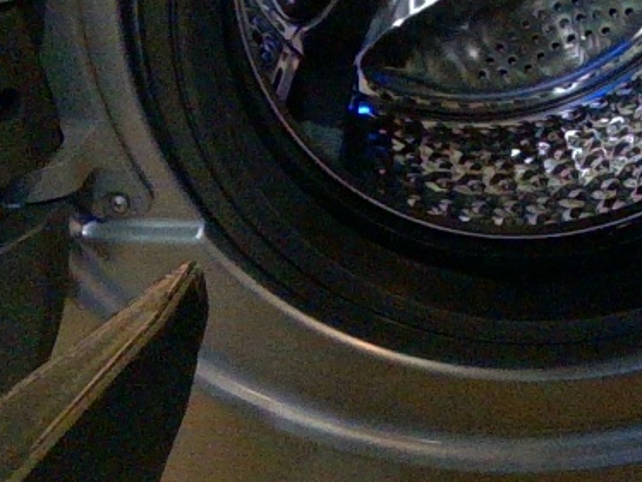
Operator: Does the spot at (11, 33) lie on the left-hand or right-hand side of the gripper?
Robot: left
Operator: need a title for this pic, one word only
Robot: Laundry
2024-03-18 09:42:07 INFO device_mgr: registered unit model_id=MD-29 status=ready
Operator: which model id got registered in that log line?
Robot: MD-29
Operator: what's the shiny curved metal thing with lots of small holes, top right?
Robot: a washing machine drum
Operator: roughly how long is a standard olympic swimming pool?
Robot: An Olympic swimming pool is 50 metres long.
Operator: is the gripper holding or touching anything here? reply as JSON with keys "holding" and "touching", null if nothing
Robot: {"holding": null, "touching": null}
